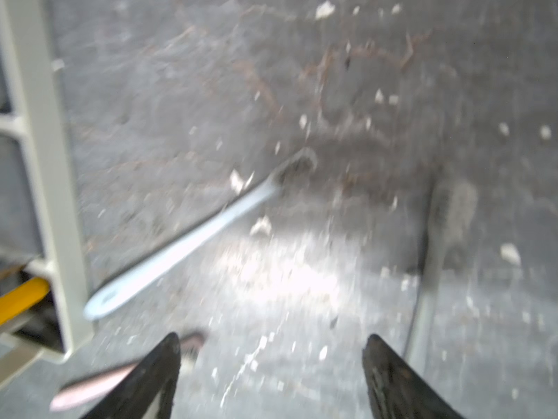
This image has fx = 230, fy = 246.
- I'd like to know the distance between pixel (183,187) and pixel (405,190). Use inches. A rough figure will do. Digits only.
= 4
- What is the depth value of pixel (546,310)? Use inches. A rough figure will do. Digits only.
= 4
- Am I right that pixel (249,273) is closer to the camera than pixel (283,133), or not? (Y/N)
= N
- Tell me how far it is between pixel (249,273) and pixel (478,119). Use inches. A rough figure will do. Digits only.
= 5
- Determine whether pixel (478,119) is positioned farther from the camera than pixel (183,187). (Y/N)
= N
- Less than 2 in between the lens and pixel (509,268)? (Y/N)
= N
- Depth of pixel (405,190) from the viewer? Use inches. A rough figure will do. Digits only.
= 4
